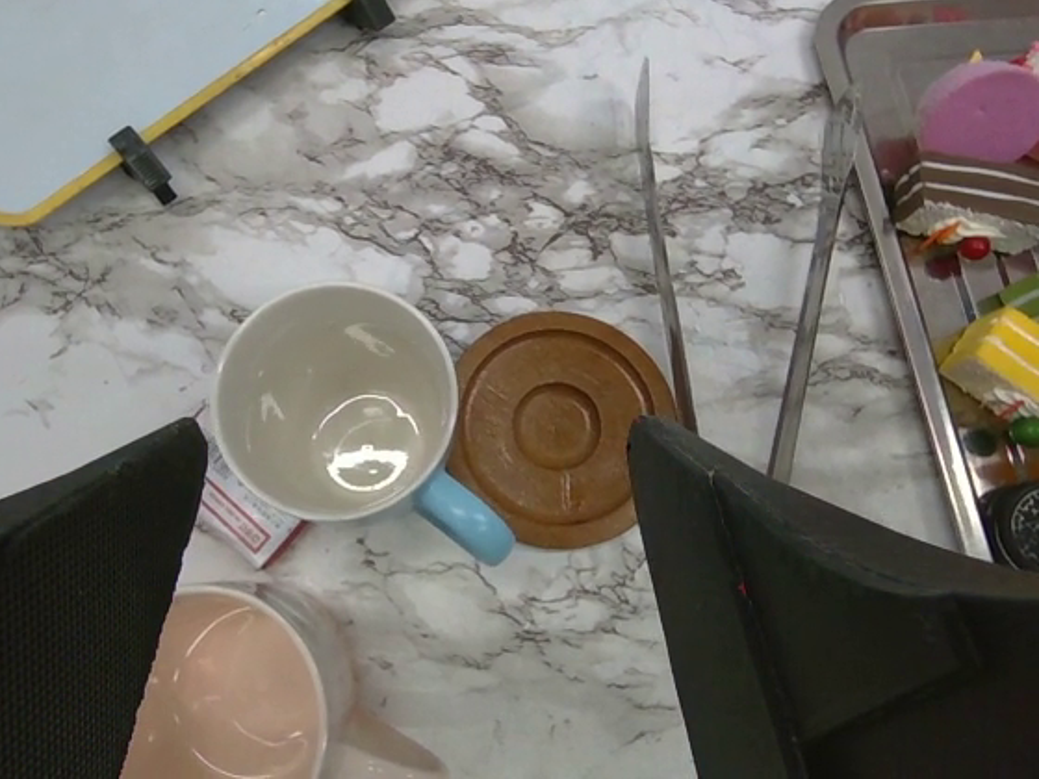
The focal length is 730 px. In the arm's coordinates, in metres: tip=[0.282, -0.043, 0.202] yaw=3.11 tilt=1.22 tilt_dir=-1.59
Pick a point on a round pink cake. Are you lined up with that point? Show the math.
Round pink cake: at (978, 112)
Spot straight below the gripper: (433, 497)
Gap right in the picture ≈ 0.258 m
Gap up in the picture ≈ 0.186 m
Picture right, in the arm's axes = (cos(yaw), sin(yaw)) = (cos(3.11), sin(3.11)) = (-1.000, 0.032)
Picture up, in the arm's axes = (-sin(yaw), cos(yaw)) = (-0.032, -1.000)
Move = gap right * picture right + gap up * picture up = 0.258 * (-1.000, 0.032) + 0.186 * (-0.032, -1.000) = (-0.264, -0.178) m
New position = tip + move = (0.282, -0.043) + (-0.264, -0.178) = (0.018, -0.221) m
Length of the move = sqrt((-0.264)^2 + (-0.178)^2) = 0.318 m
Lined up (within 0.02 m)? 0.318 >= 0.02, so no
